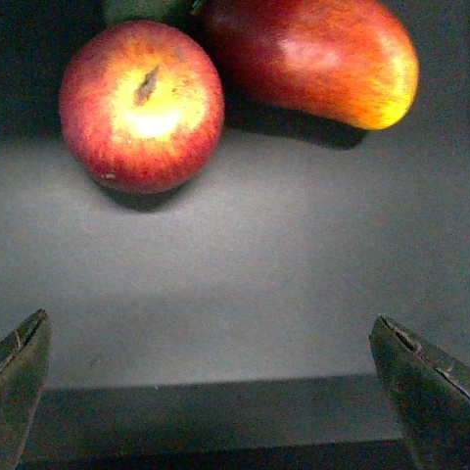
what's the side-to-side gap from the fingers to the apple @ [141, 106]
[centimeters] -> Something like 2.3 centimeters to the left.
what's the side-to-side gap from the fingers to the elongated red-orange fruit @ [309, 58]
[centimeters] -> Something like 5.3 centimeters to the right.
How far vertically does the elongated red-orange fruit @ [309, 58] sit from the gripper's forward line, in the gripper's own frame (centimeters)? -> That's 5.2 centimeters up, gripper frame.
